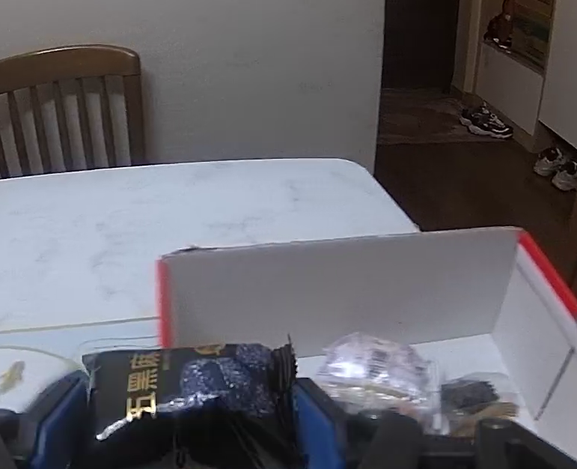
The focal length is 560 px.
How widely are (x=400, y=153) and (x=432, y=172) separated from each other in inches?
8.09

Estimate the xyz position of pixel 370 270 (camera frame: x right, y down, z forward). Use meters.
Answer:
(0.060, 0.025, 0.403)

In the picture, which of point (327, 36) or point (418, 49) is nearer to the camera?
point (327, 36)

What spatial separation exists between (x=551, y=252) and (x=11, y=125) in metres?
1.844

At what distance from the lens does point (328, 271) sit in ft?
1.300

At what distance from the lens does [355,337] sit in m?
0.379

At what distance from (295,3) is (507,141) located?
186.6 cm

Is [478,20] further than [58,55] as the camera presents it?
Yes

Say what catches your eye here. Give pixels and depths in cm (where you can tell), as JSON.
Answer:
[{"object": "dark packet", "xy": [480, 399], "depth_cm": 35.8}, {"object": "clear wrapped sweet", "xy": [382, 369]}]

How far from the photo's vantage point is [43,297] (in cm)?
48.4

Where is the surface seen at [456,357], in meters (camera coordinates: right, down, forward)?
(0.142, 0.099, 0.441)

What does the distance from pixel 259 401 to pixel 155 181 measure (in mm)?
576

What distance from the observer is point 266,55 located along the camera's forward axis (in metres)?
1.297

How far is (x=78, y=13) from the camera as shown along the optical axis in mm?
1134

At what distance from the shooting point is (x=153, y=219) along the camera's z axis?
0.603m

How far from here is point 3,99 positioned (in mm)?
1135

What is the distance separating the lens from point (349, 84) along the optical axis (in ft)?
4.551

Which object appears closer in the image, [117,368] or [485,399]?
[117,368]
